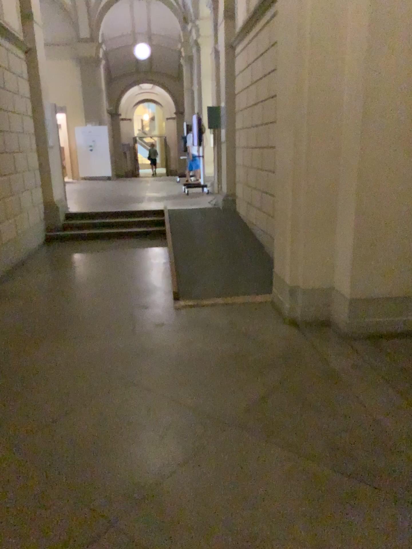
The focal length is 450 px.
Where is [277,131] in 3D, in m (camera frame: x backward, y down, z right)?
(-3.93, -1.19, 0.62)

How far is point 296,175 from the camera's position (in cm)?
362

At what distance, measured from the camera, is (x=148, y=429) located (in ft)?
8.09

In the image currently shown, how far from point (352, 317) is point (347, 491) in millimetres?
1809

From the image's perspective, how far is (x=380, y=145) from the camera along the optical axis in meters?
3.19

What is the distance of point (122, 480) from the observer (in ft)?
6.84

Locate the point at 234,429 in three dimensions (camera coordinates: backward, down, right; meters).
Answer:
(-2.45, 0.87, 0.16)

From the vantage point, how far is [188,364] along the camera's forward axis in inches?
125

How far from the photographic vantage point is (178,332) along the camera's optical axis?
375 cm

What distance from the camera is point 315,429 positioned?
7.95 ft

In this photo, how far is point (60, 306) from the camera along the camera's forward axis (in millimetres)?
4398

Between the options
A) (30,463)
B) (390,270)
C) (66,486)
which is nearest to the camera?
(66,486)

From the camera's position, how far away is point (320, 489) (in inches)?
78.7

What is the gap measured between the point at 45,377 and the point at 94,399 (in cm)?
50

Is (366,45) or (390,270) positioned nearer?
(366,45)

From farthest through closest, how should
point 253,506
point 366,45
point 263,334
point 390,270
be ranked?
1. point 263,334
2. point 390,270
3. point 366,45
4. point 253,506

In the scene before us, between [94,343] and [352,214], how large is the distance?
87.3 inches

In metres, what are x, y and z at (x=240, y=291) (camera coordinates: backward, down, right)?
(-4.71, 0.24, 0.37)

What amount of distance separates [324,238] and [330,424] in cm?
161

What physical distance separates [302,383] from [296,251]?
1241 millimetres

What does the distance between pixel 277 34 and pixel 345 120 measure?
3.49ft

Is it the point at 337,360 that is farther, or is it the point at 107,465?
the point at 337,360

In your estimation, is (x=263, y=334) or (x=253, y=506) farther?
(x=263, y=334)
